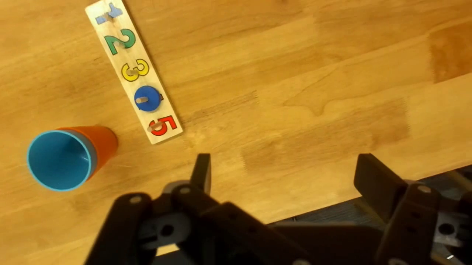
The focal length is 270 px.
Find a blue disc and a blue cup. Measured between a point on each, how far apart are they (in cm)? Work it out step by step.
Blue disc: at (146, 91), depth ≈ 40.3 cm
Blue cup: at (61, 158), depth ≈ 39.0 cm
Gap in the image plane ≈ 15.5 cm
Depth gap = 40.3 - 39.0 = 1.3 cm
Distance = sqrt(gap in the image plane^2 + depth gap^2) = sqrt(15.5^2 + 1.3^2) = 15.6 cm
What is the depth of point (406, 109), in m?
0.421
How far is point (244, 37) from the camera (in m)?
0.402
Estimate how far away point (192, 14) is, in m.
0.396
